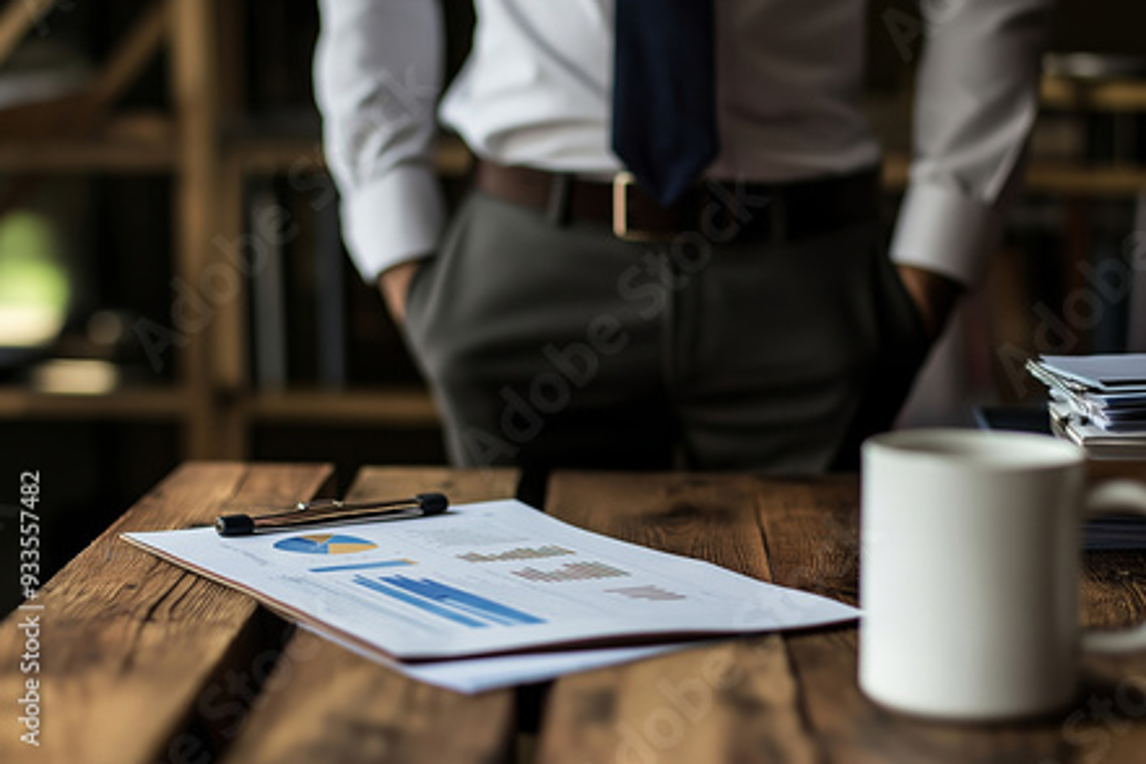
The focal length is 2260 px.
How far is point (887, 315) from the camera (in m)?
1.59
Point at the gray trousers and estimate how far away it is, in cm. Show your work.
Position in the image: (661, 344)
Opposite edges: (406, 333), (921, 359)
Span in pixels = √((921 − 406)² + (359 − 333)²) = 516 px
True span ≈ 35.4 cm
Depth = focal length × true span / span in pixels = 2260 × 35.4 / 516 = 155.0 cm
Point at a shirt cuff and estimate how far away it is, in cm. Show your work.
Position in the image: (393, 219)
Opposite edges: (354, 261), (432, 175)
Span in pixels = √((432 − 354)² + (261 − 175)²) = 116 px
True span ≈ 8.6 cm
Depth = focal length × true span / span in pixels = 2260 × 8.6 / 116 = 167.6 cm
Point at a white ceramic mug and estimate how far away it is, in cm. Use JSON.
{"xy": [988, 573], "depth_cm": 92.6}
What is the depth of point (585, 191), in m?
1.55
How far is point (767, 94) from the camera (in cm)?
156.6
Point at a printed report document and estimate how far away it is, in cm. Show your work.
Position in the image: (487, 585)
Opposite edges: (128, 539), (856, 611)
Span in pixels = √((856 − 128)² + (611 − 539)²) = 732 px
True span ≈ 34.5 cm
Depth = focal length × true span / span in pixels = 2260 × 34.5 / 732 = 106.5 cm
